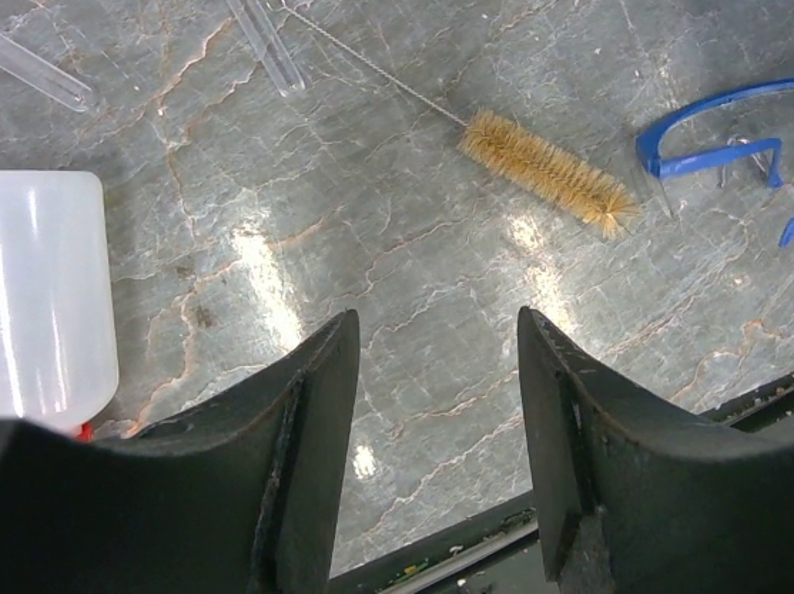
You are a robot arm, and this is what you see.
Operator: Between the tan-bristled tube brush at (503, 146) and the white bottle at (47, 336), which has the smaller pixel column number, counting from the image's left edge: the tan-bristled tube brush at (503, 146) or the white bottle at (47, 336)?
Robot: The white bottle.
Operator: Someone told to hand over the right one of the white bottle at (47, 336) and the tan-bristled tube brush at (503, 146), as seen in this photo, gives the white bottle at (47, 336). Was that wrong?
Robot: Yes.
